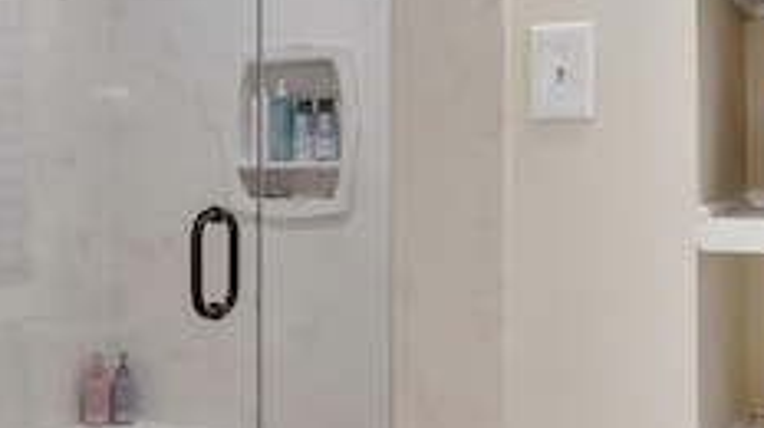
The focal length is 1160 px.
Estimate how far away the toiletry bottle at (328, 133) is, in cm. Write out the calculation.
Edges: (328, 95), (327, 161)
Physical size ≈ 11.2 cm
Size in the image = √((328 − 327)² + (161 − 95)²) = 66 px
Distance from the camera = focal length × physical size ÷ size in the image = 1160 × 11.2 ÷ 66 = 196.8 cm
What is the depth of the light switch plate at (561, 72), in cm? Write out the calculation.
Edges: (561, 22), (561, 122)
Physical size ≈ 13.0 cm
Size in the image = 122 − 22 = 100 px
Distance from the camera = focal length × physical size ÷ size in the image = 1160 × 13.0 ÷ 100 = 150.8 cm
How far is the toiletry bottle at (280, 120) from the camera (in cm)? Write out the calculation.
Edges: (281, 78), (280, 162)
Physical size ≈ 14.7 cm
Size in the image = √((281 − 280)² + (162 − 78)²) = 84 px
Distance from the camera = focal length × physical size ÷ size in the image = 1160 × 14.7 ÷ 84 = 203.0 cm
